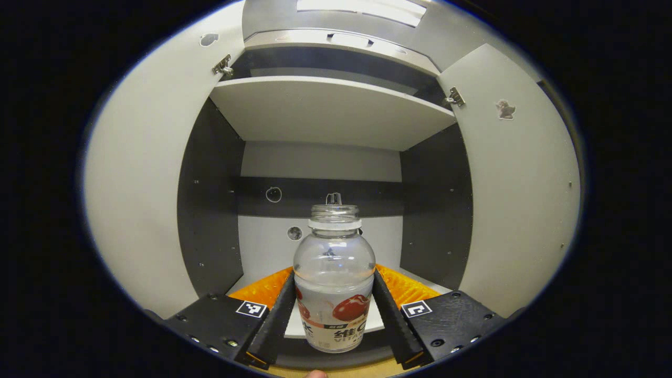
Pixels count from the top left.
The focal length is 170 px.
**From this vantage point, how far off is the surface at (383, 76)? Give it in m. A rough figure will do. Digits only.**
0.32

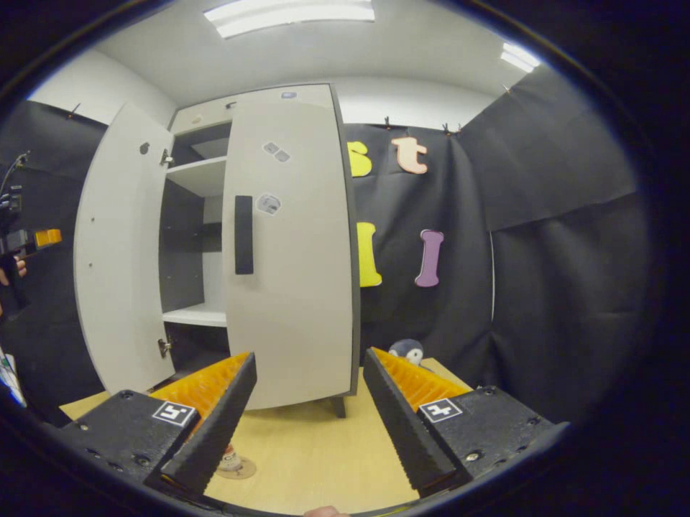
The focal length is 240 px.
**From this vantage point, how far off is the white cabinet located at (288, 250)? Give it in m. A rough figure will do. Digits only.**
0.42

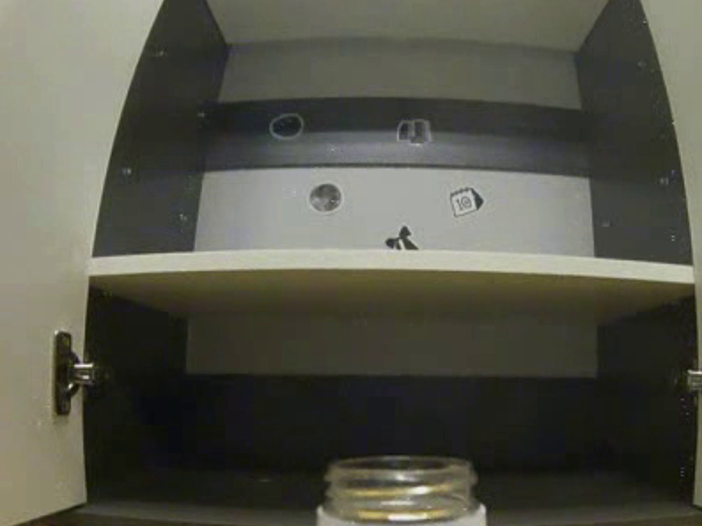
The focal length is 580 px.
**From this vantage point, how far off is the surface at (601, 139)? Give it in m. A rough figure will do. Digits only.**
0.61

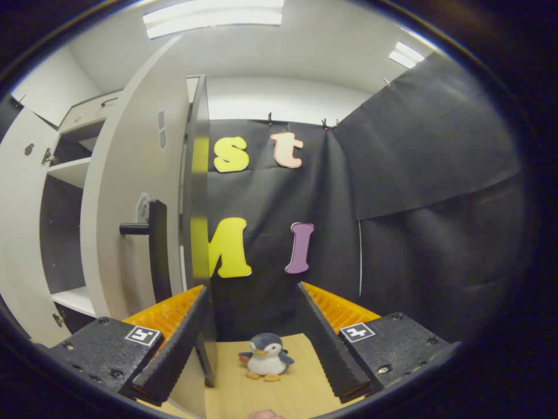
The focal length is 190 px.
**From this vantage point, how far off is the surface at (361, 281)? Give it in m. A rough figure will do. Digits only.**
0.88

